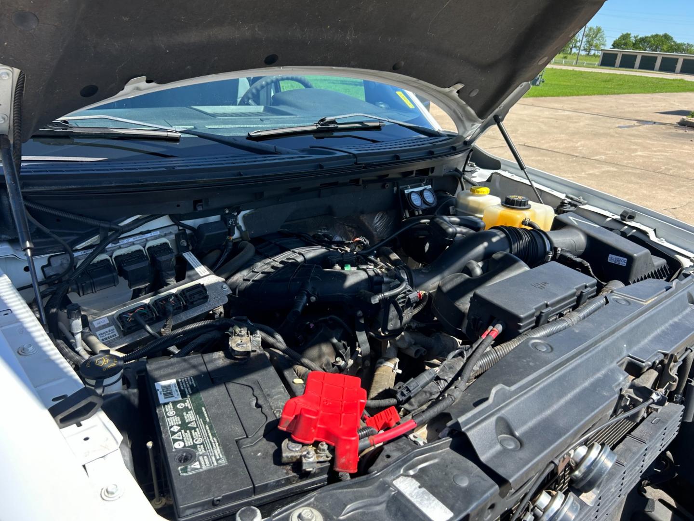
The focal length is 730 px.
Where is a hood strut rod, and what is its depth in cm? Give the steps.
Position in the image: (515, 154)
Opposite edges: (494, 115), (542, 203)
Size in the image = √((542 - 494)² + (203 - 115)²) = 100 px
True size ≈ 25.0 cm
Depth = focal length · true size / size in the image = 730 · 25.0 / 100 = 182.5 cm
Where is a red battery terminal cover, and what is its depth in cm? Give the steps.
Position in the image: (328, 415)
Opposite edges: (312, 371), (348, 472)
Size in the image = √((348 - 312)² + (472 - 371)²) = 107 px
True size ≈ 14.7 cm
Depth = focal length · true size / size in the image = 730 · 14.7 / 107 = 100.3 cm
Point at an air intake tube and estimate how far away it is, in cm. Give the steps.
Position in the image: (497, 243)
Opposite edges: (412, 271), (581, 232)
Size in the image = √((581 - 412)² + (271 - 232)²) = 173 px
True size ≈ 36.3 cm
Depth = focal length · true size / size in the image = 730 · 36.3 / 173 = 153.2 cm
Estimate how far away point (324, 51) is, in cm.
135.9
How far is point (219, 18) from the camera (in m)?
1.19
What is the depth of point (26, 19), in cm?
99.8
